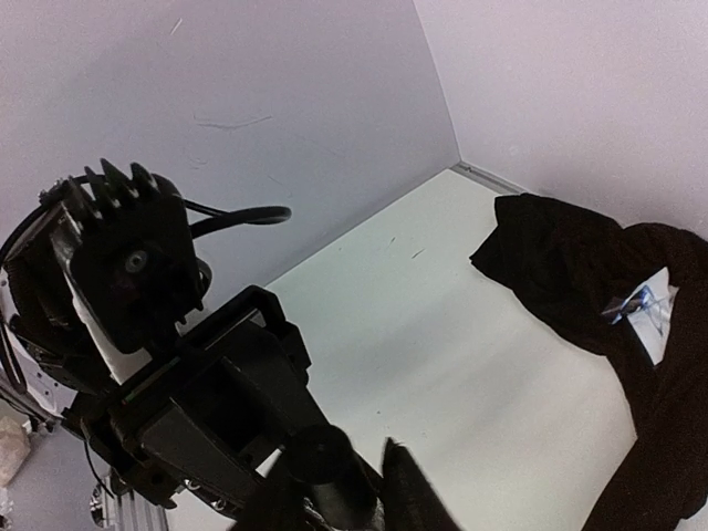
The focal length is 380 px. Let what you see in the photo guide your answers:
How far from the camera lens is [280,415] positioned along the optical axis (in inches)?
4.75

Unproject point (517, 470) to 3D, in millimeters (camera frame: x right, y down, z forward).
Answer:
(169, 201, 313)

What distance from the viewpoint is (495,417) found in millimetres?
364

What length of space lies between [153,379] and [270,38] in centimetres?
54.0

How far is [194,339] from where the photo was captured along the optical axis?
0.484 ft

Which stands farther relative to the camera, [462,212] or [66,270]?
[462,212]

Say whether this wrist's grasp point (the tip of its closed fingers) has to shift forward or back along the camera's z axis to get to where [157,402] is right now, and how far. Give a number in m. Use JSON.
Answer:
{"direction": "forward", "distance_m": 0.026}

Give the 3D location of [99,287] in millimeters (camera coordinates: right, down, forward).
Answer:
(-63, 5, 83)

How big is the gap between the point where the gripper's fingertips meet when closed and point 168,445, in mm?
62

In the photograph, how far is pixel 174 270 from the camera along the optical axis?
101 millimetres

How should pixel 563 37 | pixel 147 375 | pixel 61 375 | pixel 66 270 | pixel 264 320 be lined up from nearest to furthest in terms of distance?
pixel 66 270, pixel 147 375, pixel 264 320, pixel 61 375, pixel 563 37

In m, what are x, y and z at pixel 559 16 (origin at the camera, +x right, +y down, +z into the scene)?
(0.257, -0.302, 0.340)

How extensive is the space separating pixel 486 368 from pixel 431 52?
553 mm

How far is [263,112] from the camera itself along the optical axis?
0.56m

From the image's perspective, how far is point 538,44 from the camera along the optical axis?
402 mm

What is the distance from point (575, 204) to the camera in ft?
1.71

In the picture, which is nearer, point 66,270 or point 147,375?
point 66,270

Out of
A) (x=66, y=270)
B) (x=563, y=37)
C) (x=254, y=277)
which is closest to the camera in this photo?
(x=66, y=270)

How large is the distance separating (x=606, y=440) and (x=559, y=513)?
0.285ft

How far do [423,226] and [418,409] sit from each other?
329 millimetres

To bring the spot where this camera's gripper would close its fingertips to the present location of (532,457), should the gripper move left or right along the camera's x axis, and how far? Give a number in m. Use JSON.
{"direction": "right", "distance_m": 0.183}

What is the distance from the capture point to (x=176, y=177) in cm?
54.3

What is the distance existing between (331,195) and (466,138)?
29.6 cm

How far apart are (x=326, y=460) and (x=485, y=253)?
0.49m

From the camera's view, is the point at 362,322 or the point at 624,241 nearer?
the point at 624,241

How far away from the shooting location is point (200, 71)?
1.586 feet

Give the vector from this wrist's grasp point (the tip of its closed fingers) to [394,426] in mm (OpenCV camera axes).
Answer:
(52, 129, 309)
